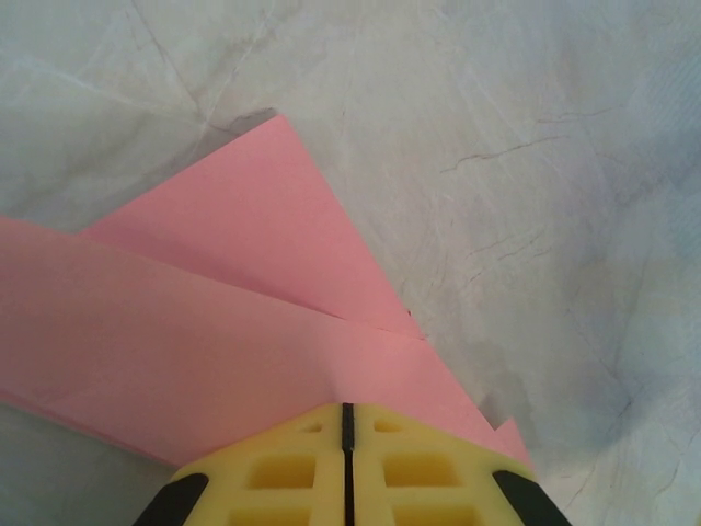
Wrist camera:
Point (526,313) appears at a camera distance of one hundred thirty-eight millimetres.
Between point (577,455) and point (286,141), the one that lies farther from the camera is point (577,455).
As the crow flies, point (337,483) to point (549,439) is one hundred nine millimetres.
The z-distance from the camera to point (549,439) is one hundred forty-one millimetres.
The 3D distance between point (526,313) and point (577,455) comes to fifty-eight millimetres.
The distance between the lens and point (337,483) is sixty millimetres.
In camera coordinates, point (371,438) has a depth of seventy-three millimetres.
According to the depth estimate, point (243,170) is eighty-seven millimetres from the camera.
